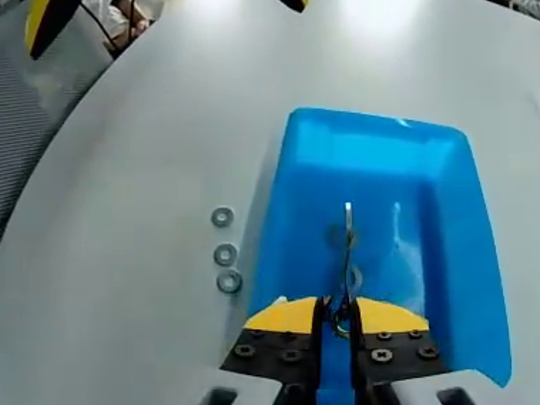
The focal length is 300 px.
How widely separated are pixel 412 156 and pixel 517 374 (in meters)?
0.177

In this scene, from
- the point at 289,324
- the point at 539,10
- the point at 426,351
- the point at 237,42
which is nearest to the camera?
the point at 426,351

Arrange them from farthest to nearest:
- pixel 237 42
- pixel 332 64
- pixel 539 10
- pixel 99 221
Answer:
pixel 539 10 → pixel 237 42 → pixel 332 64 → pixel 99 221

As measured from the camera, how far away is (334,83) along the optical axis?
28.3 cm

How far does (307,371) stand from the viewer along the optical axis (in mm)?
67

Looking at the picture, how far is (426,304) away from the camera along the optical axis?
16.0 cm

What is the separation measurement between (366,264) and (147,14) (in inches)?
44.33

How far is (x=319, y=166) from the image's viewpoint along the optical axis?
0.710 ft

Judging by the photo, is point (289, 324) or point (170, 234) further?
point (170, 234)

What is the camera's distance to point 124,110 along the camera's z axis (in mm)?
282

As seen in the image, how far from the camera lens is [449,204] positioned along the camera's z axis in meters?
0.175

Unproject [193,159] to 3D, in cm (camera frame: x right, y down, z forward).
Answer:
(-6.4, -3.3, 23.9)

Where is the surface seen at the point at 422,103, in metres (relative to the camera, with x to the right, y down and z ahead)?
(0.151, -0.099, 0.262)

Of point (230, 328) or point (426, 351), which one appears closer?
point (426, 351)

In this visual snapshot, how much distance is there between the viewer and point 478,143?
0.751 feet

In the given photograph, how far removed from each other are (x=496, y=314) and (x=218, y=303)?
6.05 inches

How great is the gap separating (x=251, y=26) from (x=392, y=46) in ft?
0.640

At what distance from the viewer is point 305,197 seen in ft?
0.687

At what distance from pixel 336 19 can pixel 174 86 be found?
25.6 cm

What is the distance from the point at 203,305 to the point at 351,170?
0.139m

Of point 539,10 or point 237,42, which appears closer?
point 237,42

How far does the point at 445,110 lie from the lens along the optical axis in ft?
0.838

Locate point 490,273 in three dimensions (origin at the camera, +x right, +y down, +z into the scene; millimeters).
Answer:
(109, 40, 120)
